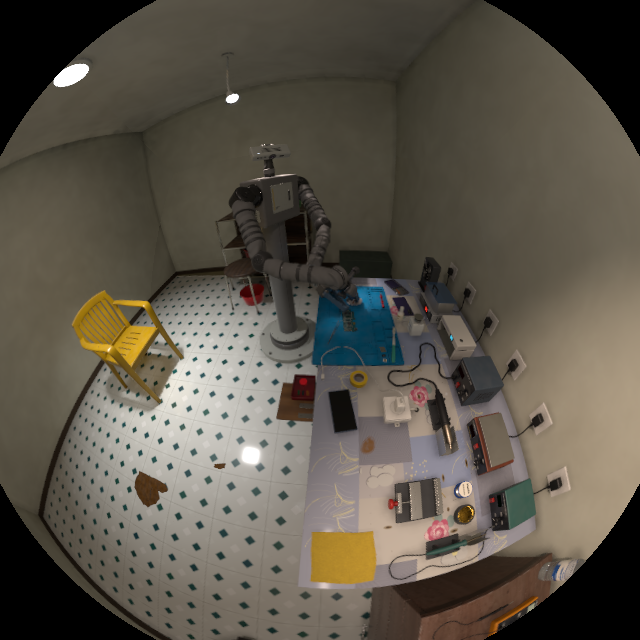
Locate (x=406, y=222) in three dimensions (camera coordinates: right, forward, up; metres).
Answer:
(0.842, 1.845, 0.949)

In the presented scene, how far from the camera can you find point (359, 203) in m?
2.287

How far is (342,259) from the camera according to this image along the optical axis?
2.472m

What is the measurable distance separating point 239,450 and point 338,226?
2521 mm

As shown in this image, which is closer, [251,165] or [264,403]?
[264,403]

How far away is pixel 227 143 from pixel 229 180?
496 millimetres

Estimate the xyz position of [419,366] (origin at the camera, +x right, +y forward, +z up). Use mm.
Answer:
(384, 762, -179)

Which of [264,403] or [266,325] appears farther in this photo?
[266,325]

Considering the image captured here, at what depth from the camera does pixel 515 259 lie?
55.9 centimetres

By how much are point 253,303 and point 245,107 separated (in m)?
2.361

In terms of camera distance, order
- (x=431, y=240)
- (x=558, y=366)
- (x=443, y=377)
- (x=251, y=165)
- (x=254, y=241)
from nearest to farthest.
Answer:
(x=558, y=366), (x=443, y=377), (x=254, y=241), (x=431, y=240), (x=251, y=165)

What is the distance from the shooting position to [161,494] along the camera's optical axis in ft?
2.629

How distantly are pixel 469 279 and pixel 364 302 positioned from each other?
576mm

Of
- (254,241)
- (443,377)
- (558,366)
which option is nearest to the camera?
(558,366)

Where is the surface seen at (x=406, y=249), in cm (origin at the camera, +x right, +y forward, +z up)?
(84.3, 191.9, 68.7)

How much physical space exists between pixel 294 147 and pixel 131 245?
2.399m

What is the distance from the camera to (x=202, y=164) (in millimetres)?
1949

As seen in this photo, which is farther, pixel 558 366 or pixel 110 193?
pixel 110 193

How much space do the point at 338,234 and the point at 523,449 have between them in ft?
8.823

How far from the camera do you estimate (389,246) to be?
8.454ft

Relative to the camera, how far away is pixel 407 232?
6.059 ft

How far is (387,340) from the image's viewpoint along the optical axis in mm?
871

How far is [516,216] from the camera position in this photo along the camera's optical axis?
1.659ft
